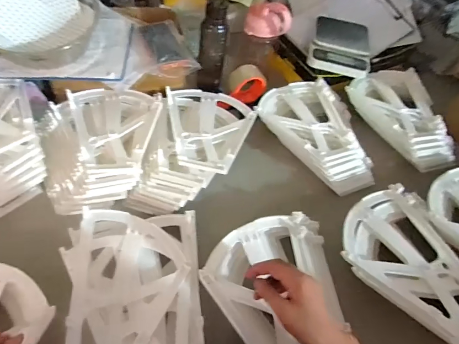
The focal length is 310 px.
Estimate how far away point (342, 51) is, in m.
0.783
